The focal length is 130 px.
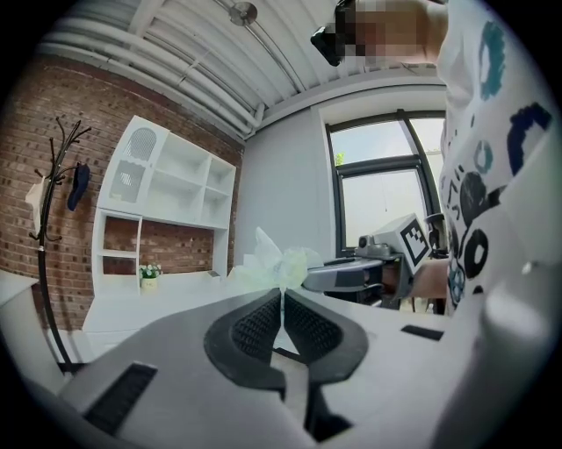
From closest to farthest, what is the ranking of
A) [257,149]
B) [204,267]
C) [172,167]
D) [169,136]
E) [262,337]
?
[262,337], [169,136], [172,167], [204,267], [257,149]

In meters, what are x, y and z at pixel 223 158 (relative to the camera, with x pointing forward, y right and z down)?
(1.523, -0.734, -0.839)

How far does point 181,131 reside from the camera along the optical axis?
41.02 inches

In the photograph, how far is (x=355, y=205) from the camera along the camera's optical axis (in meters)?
1.208

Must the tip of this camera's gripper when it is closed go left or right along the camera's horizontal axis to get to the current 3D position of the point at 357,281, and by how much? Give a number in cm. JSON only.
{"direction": "right", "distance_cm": 8.4}

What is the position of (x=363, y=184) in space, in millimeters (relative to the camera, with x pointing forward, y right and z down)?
(1189, 830, -396)

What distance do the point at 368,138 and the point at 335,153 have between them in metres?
0.432

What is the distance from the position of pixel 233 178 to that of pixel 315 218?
91.0cm

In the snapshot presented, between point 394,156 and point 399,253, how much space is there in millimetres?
1466

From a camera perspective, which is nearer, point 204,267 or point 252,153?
point 204,267

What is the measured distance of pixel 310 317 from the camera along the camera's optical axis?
0.070 meters

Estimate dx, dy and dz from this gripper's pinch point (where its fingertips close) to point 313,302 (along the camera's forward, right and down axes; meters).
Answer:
(-0.030, 0.014, -0.001)

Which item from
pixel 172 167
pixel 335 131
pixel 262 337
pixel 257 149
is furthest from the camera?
pixel 257 149

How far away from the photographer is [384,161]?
3.429ft

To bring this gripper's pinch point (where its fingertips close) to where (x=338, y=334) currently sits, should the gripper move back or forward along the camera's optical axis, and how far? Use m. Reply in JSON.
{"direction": "back", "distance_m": 0.063}

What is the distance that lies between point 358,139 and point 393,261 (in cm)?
167.2

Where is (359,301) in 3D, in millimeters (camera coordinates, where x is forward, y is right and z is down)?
(154, 110, 109)

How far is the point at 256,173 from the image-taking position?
1579 mm

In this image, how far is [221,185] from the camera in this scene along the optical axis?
1.347 metres

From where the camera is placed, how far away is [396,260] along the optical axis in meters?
0.141

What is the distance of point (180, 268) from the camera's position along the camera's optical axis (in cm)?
103.4

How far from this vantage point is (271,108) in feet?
4.950

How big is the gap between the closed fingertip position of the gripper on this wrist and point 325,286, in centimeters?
6.5

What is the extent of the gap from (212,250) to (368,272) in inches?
58.62

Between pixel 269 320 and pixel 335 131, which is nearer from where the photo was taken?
pixel 269 320

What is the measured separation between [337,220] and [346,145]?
3.001 feet

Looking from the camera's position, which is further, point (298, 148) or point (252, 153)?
point (252, 153)
